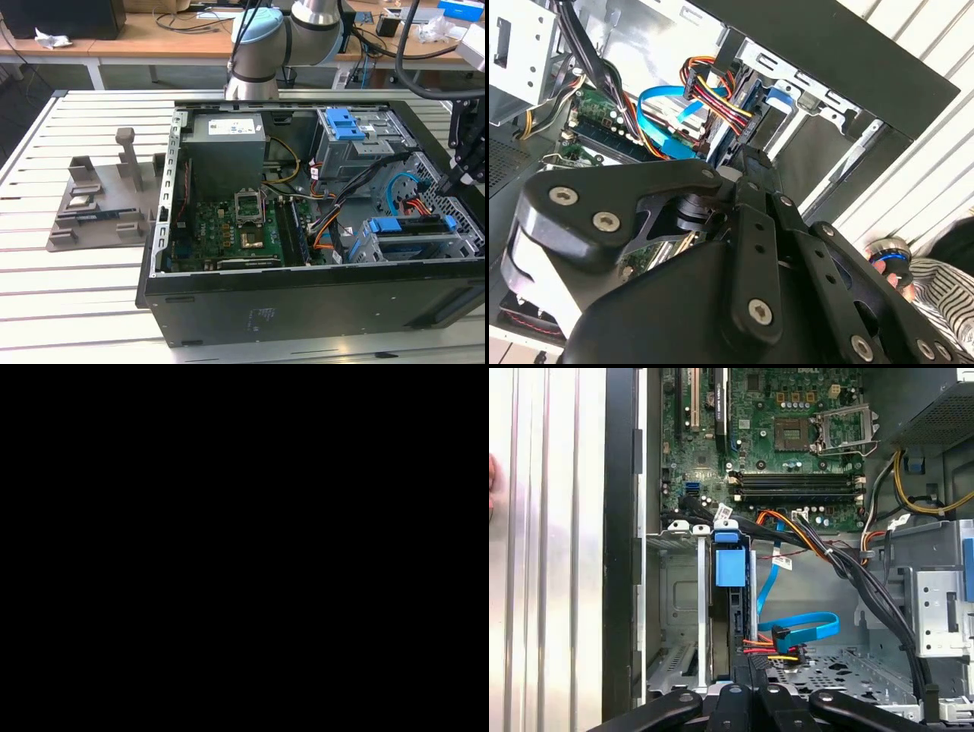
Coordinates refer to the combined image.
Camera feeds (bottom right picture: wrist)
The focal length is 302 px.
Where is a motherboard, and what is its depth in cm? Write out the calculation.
Location: (777, 436)
Edges: (662, 450), (857, 450)
Span in the image = 857 - 662 = 195 px
Real span ≈ 23.2 cm
Depth = focal length · real span / span in the image = 302 · 23.2 / 195 = 35.9 cm
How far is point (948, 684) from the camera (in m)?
0.226
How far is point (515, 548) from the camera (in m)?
0.370
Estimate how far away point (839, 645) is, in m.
0.370
